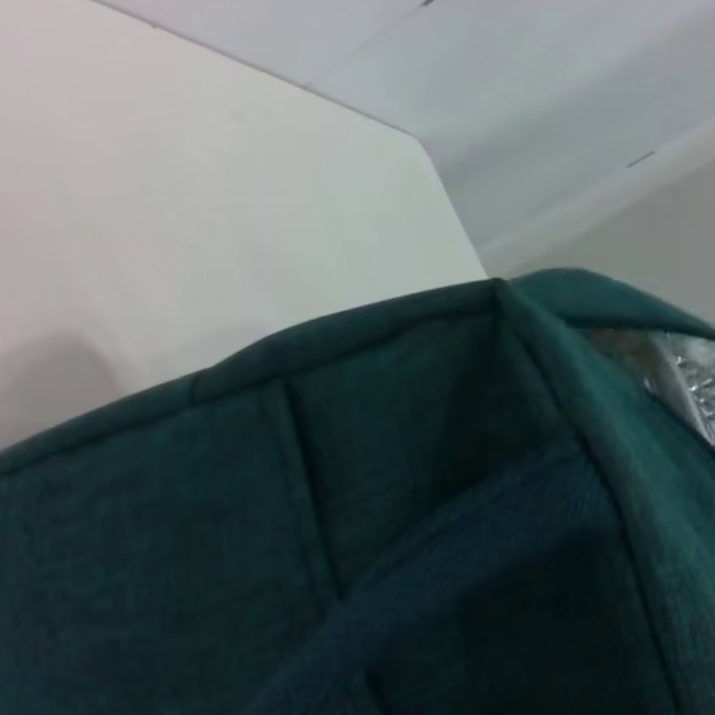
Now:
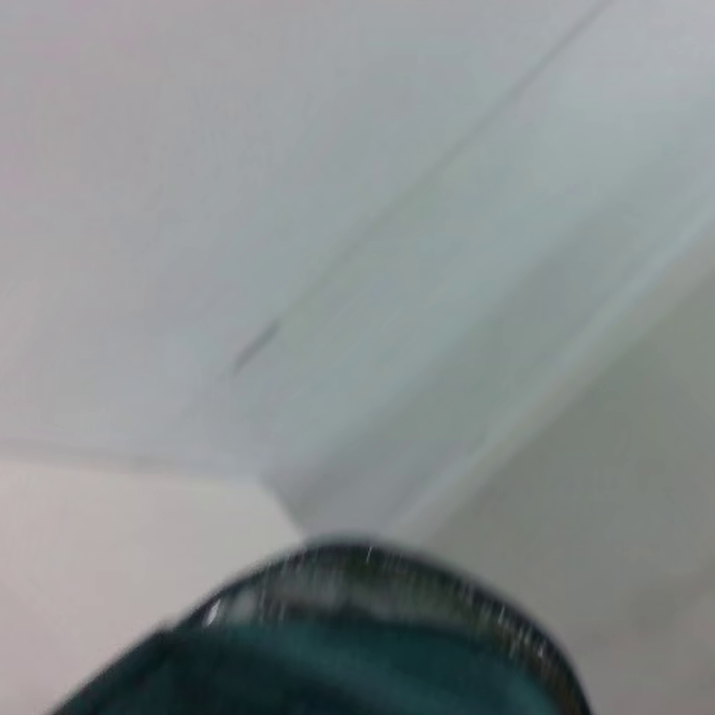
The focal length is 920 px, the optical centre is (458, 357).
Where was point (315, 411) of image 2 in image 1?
[496, 73]
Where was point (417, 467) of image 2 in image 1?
[576, 164]
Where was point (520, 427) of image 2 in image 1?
[692, 149]
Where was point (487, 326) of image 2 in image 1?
[705, 19]
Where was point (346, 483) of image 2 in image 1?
[502, 163]
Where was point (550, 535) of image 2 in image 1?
[687, 269]
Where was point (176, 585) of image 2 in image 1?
[328, 219]
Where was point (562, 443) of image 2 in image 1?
out of view
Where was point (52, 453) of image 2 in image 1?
[226, 46]
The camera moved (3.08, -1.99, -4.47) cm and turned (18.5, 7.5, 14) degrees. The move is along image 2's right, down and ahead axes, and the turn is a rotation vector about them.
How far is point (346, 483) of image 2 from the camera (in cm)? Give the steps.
Match in image 1: (502, 163)
Lens distortion: small
Corrected for the turn = (502, 163) rotated by (-18.5, -7.5, -14) degrees = (370, 471)
Disparity in x = 370 - 346 = 24 px
Pixels from centre = 370 - 458 = -88 px
Depth = (focal length * move right - pixels from centre * move ahead) / disparity = (920 * 3.08 - (-88) * (-4.47)) / 24 = (2833.6 - 393.36) / 24 = 2440.24 / 24 = 101.7 cm
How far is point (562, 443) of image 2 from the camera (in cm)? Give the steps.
Match in image 1: out of view, so can't triangulate
Depth by eye ~ 152.5 cm
